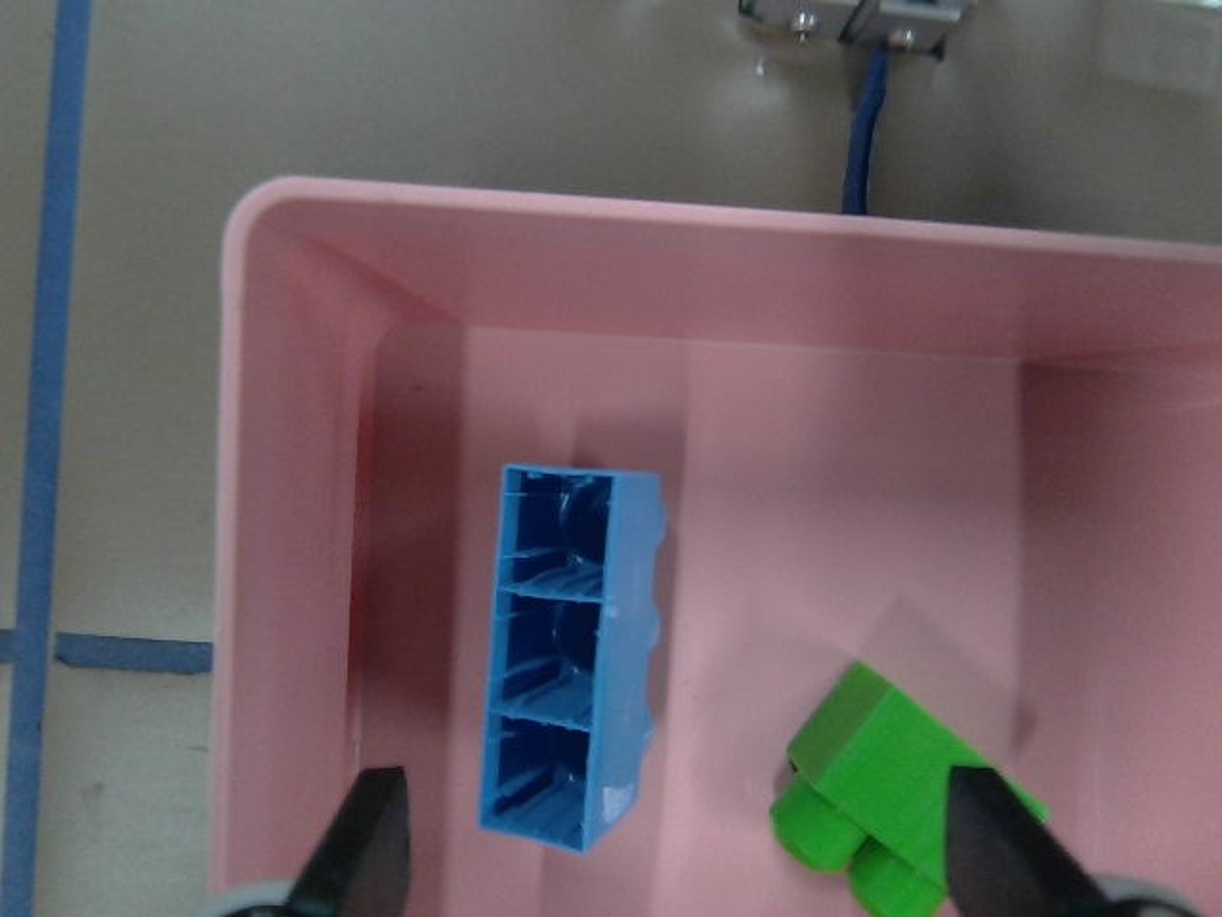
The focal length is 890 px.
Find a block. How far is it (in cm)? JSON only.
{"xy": [569, 545], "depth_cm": 26.3}
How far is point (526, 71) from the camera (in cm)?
28.2
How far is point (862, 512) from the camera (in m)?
0.289
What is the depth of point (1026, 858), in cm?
11.7
